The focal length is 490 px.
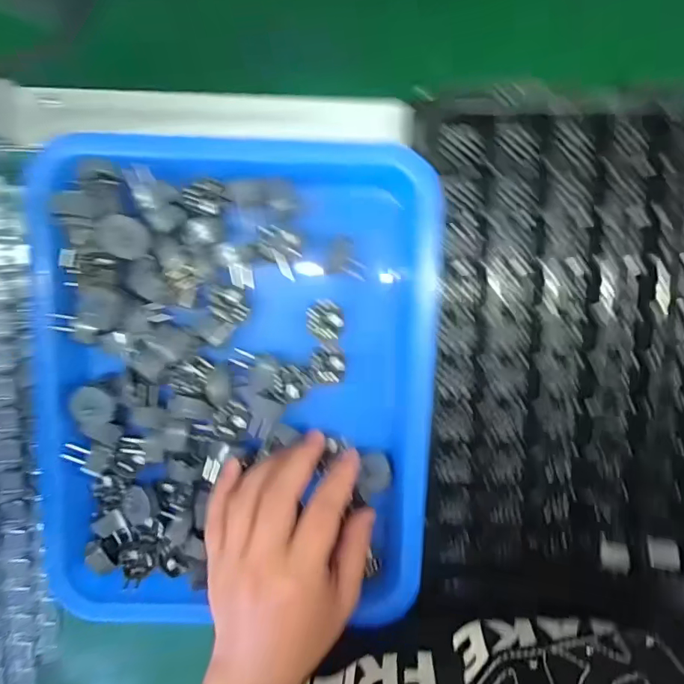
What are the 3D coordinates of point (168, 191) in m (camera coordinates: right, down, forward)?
(-0.112, -0.097, 0.316)

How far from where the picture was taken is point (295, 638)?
0.995 ft

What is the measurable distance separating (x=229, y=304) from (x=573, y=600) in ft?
1.05

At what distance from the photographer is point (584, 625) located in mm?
286

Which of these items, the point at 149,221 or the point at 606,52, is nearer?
the point at 149,221

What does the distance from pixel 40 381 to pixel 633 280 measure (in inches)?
16.04

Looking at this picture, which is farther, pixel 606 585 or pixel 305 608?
pixel 606 585

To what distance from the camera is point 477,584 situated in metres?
0.35

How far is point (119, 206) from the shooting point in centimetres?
31.1

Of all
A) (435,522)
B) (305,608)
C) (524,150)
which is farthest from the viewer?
(435,522)

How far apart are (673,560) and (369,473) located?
0.23 meters

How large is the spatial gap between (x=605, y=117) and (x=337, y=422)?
27.0cm

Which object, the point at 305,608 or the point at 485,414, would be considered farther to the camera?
the point at 485,414

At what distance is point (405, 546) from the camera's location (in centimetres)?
34.4

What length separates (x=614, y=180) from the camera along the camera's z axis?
0.32 metres

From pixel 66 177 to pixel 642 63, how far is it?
1.365 feet

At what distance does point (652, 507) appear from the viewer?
0.36 metres

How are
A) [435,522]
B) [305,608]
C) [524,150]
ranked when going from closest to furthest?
[305,608] → [524,150] → [435,522]

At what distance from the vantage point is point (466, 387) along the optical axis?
14.15 inches

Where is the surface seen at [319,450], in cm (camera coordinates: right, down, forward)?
(-1.6, 7.4, 33.4)

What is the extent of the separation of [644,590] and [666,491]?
71 mm

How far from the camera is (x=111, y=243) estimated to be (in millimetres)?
309

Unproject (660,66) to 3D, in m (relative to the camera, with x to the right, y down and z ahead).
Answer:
(0.238, -0.205, 0.365)
